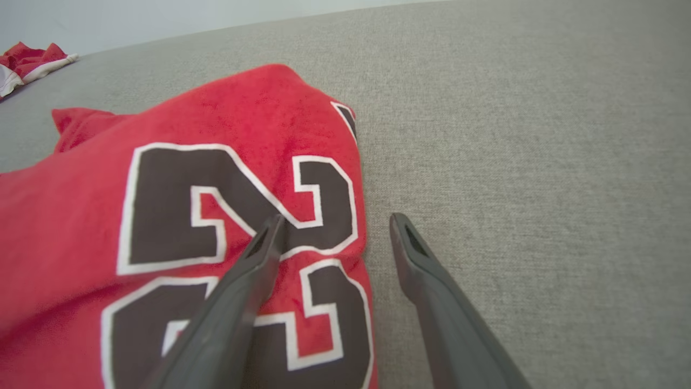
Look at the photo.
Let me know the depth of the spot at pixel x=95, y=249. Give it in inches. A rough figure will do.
3

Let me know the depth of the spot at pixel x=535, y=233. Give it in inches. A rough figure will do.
4

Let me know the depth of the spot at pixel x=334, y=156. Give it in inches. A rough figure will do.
5

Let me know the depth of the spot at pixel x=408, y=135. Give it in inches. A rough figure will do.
6

